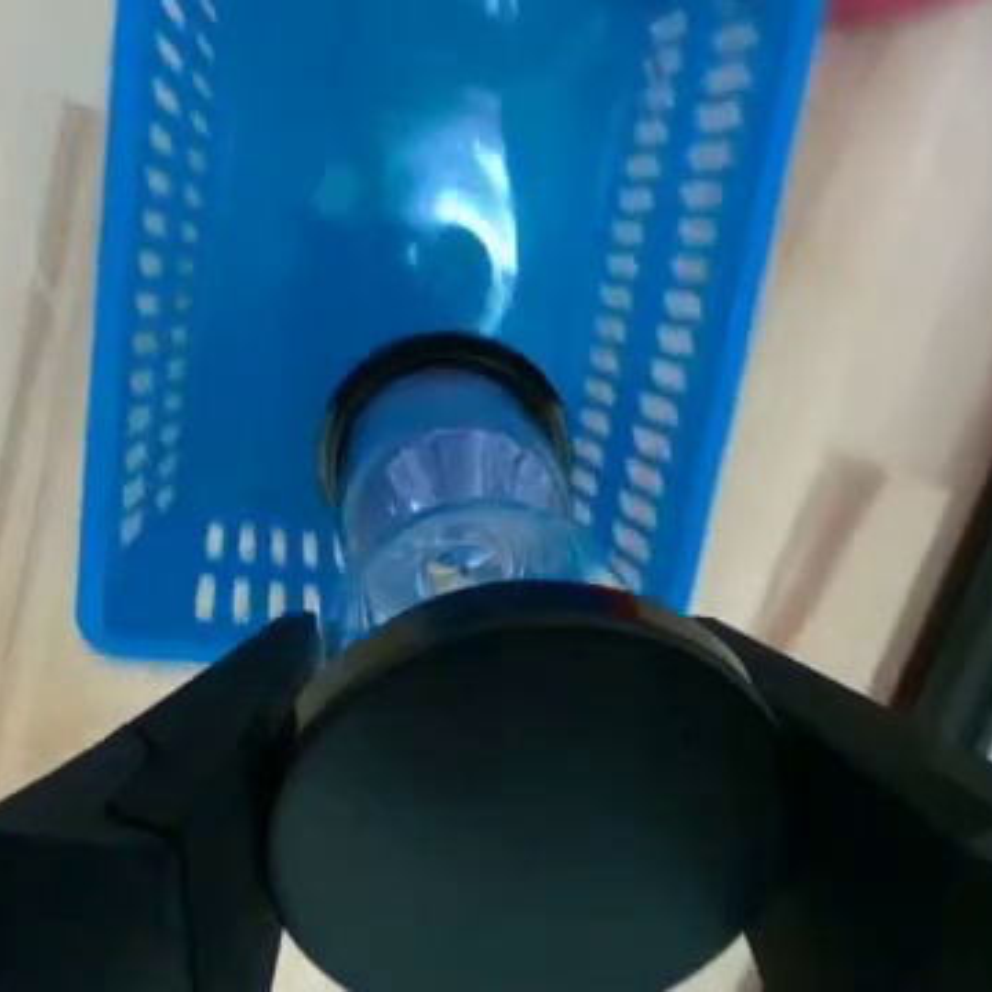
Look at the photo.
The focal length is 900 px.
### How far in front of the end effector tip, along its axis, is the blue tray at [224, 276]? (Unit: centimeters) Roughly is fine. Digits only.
10

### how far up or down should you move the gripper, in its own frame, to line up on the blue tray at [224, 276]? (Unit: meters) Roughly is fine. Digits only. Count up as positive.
0.03

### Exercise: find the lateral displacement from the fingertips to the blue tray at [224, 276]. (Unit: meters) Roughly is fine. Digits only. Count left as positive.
0.05

